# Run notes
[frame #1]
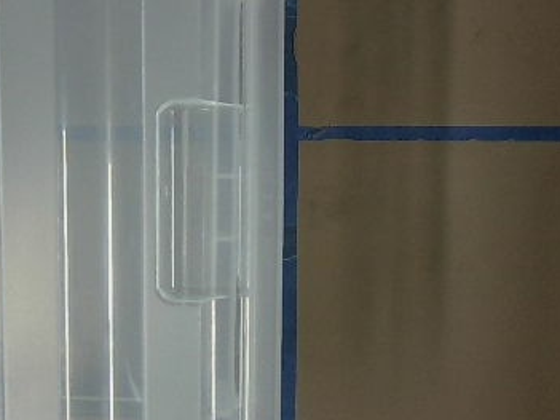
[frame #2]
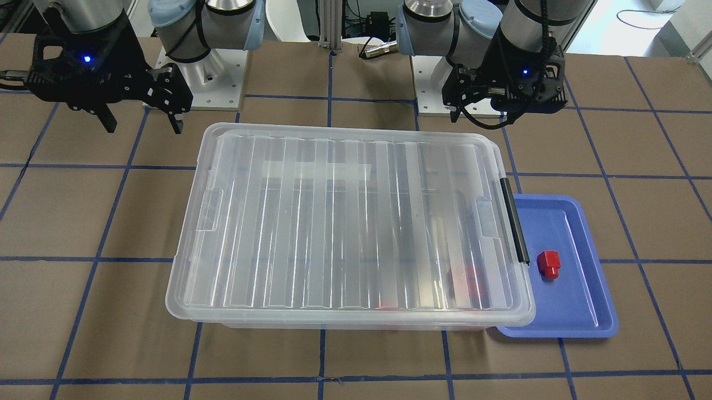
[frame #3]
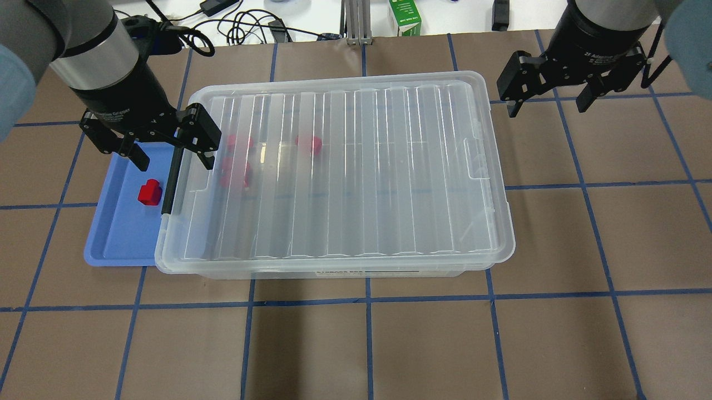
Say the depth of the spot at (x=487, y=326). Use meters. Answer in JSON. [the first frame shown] {"answer_m": 0.509}
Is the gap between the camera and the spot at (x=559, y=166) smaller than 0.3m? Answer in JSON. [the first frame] {"answer": false}
